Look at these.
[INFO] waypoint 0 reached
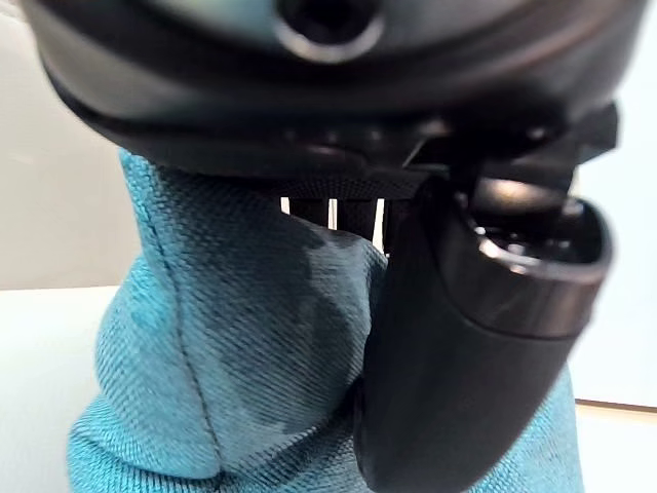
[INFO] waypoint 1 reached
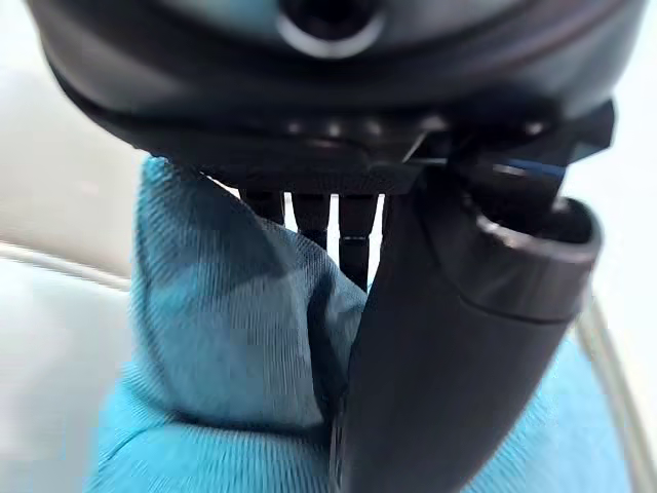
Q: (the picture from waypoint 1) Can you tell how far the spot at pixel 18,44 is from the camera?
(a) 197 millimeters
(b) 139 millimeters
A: (b)
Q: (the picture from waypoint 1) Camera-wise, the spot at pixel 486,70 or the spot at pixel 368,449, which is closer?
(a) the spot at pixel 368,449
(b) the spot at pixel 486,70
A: (b)
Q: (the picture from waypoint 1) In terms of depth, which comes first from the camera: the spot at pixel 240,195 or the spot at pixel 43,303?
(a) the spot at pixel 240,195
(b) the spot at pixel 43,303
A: (a)
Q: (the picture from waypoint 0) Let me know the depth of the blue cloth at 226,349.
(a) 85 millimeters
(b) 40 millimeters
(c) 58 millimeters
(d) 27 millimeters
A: (c)
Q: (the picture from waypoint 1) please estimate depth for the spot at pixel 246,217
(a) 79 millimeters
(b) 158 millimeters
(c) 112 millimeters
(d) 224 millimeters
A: (a)
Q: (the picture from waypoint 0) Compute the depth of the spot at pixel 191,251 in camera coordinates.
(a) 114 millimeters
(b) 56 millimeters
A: (b)
